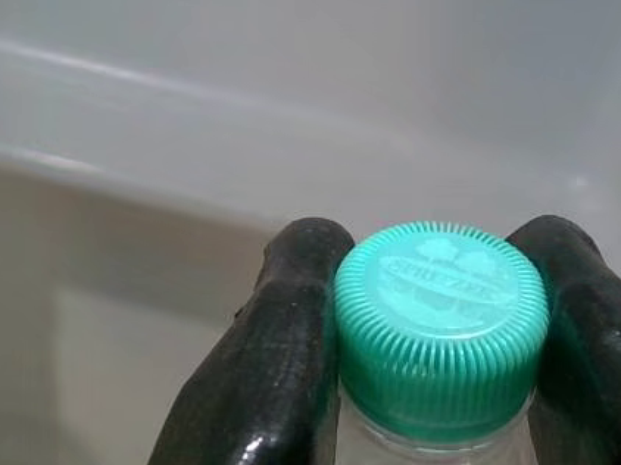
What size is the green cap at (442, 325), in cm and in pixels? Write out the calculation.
Physical size: about 3.1 cm
Opposite edges: (442, 222), (442, 442)
Size in pixels = 442 - 222 = 220 px
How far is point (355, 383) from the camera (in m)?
0.078
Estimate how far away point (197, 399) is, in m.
0.060
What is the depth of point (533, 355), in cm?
7.6
